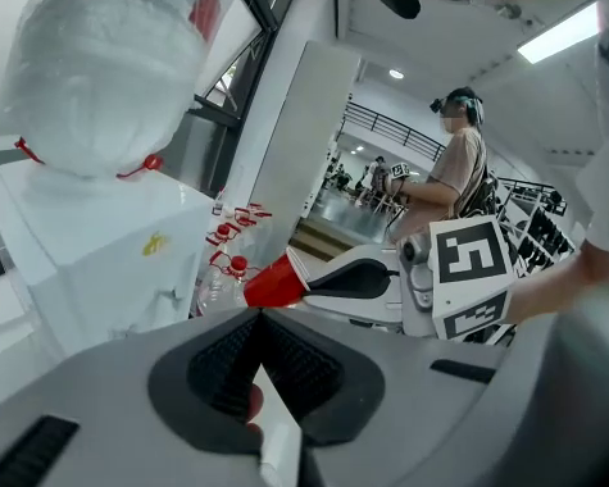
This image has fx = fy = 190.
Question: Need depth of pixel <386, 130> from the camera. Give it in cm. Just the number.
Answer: 642.2

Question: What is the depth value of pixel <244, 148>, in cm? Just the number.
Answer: 131.7

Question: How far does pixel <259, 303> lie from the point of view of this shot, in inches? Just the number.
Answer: 8.7

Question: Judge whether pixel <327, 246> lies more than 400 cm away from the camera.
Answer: No

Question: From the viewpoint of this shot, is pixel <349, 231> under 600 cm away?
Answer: Yes

